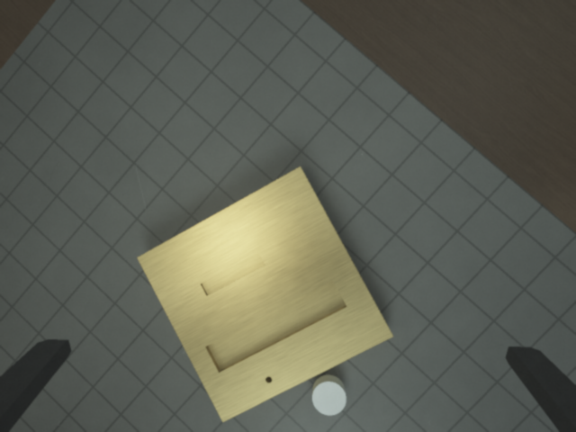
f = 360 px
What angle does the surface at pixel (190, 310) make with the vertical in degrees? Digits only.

90

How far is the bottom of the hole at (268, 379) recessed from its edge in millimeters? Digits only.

8

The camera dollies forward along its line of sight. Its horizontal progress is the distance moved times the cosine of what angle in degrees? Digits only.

85

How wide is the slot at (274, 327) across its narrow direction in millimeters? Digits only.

23

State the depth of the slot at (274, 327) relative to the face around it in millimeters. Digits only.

5

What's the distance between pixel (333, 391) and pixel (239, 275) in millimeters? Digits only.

115

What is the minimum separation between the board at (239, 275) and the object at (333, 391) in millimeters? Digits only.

9

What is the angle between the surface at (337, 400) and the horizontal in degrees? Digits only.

0

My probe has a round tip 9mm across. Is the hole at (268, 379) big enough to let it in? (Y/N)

N

